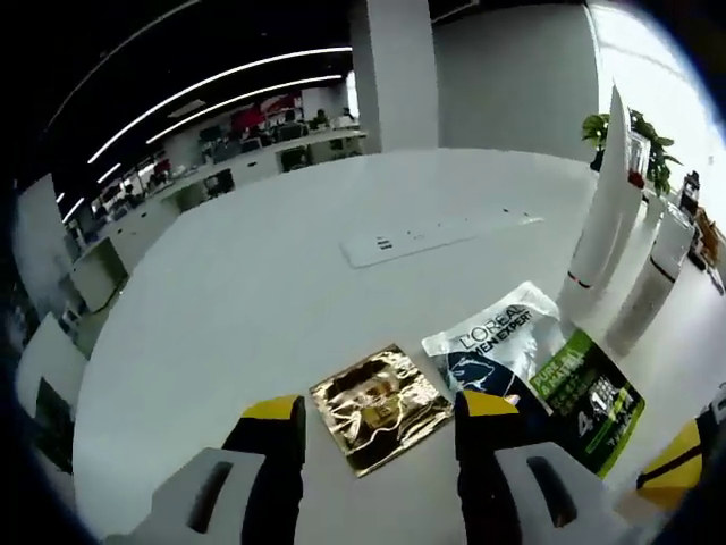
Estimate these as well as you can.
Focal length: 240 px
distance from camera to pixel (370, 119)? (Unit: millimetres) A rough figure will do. Maybe 1825 millimeters.
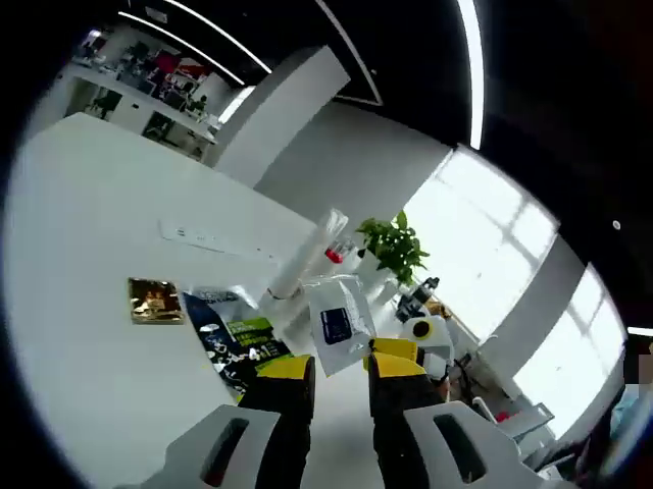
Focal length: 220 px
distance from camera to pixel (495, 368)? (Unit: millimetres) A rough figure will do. Maybe 1678 millimeters.
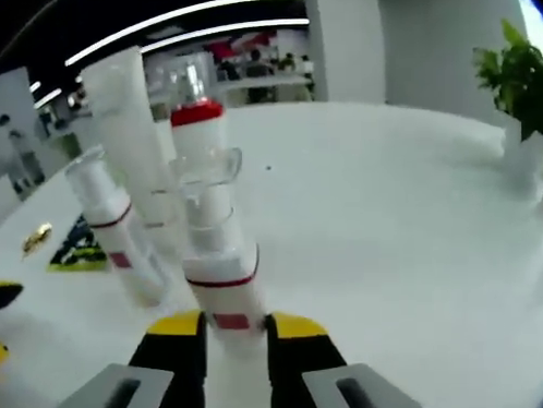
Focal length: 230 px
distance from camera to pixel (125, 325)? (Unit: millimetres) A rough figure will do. Maybe 148 millimeters.
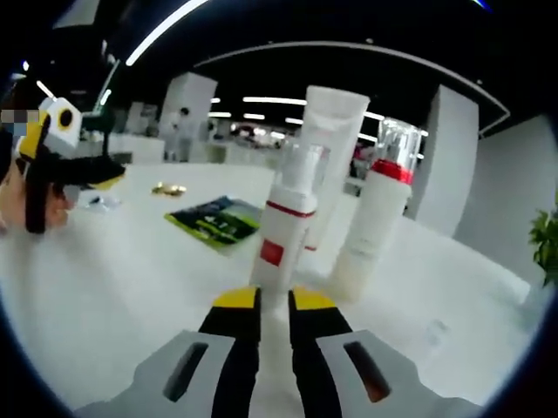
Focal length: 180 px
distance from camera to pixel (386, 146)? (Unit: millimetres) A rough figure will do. Maybe 128 millimeters.
